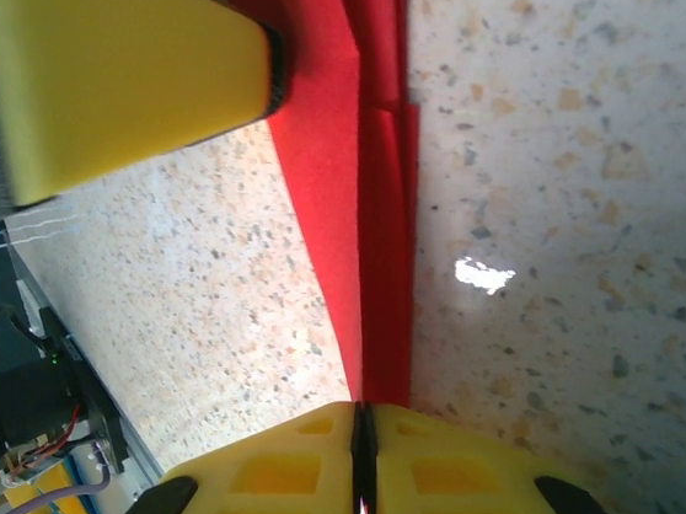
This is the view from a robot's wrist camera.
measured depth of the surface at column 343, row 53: 7.8 cm
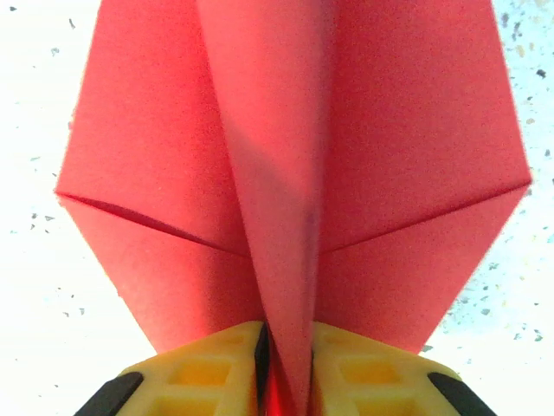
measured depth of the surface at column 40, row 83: 8.4 cm
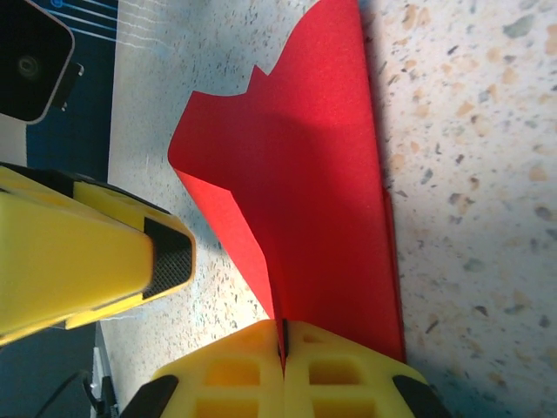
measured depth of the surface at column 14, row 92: 13.0 cm
